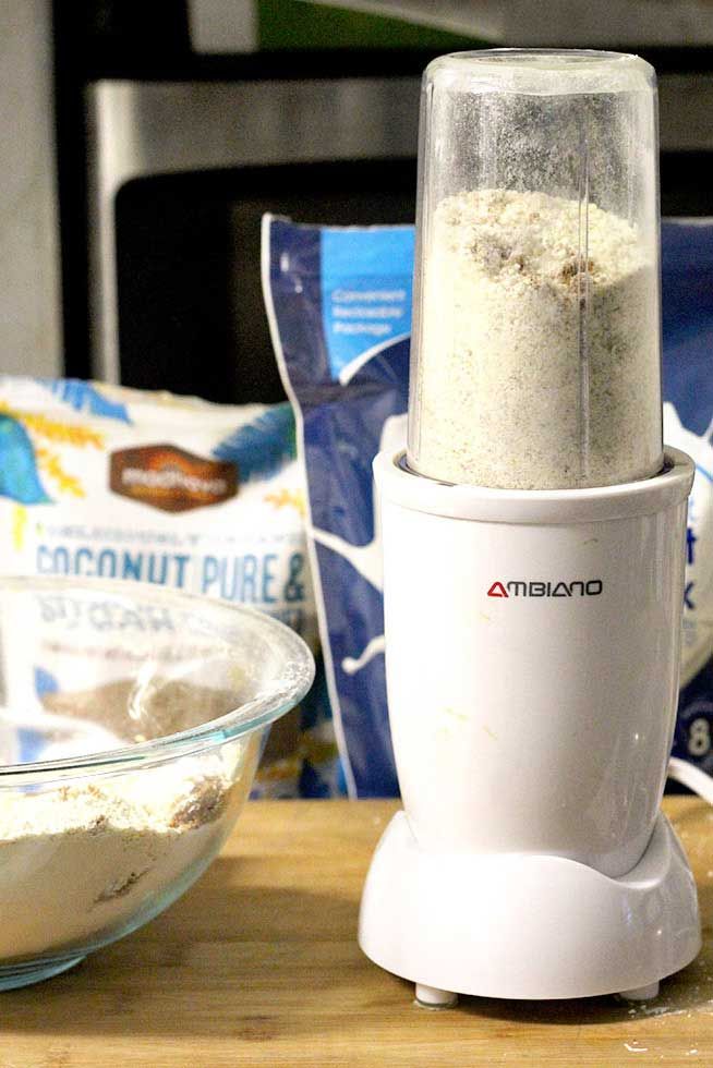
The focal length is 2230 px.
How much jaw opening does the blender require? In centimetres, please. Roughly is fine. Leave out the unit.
10
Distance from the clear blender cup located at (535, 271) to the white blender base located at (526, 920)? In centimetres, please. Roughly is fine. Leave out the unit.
22
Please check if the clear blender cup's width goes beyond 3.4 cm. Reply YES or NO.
YES
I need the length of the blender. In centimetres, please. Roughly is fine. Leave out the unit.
31
